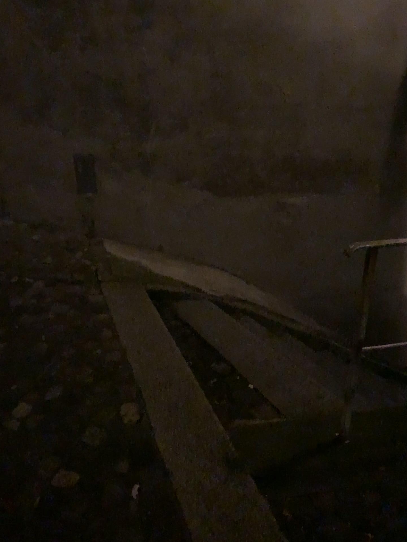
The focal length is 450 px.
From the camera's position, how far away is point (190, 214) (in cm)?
365

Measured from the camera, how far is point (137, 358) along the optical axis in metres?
2.28

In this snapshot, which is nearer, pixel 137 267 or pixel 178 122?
pixel 178 122

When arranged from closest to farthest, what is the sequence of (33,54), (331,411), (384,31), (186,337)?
1. (331,411)
2. (186,337)
3. (384,31)
4. (33,54)

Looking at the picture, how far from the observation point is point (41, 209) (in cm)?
364

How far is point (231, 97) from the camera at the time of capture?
3.25 metres

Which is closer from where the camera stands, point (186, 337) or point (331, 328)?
point (186, 337)

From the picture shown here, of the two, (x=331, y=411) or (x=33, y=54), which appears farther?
(x=33, y=54)

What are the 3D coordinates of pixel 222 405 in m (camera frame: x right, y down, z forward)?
(0.09, 0.64, 2.15)

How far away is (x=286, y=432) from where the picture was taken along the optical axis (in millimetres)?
1976

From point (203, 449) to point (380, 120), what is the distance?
2.64 meters

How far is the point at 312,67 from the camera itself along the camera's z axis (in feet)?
10.3

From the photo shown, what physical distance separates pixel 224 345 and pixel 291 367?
40 centimetres

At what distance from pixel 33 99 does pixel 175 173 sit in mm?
1188

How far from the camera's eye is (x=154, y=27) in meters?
3.10

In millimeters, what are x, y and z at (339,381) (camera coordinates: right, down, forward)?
(805, 655, 2682)

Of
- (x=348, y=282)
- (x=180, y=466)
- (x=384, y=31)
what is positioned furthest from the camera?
(x=348, y=282)

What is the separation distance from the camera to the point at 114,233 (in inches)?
147

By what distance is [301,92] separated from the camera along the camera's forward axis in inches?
126

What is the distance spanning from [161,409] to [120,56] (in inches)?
98.6

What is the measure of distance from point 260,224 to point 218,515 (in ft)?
8.20

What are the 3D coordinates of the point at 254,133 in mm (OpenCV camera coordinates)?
(380, -1024, 3342)

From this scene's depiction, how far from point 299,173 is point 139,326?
1738mm
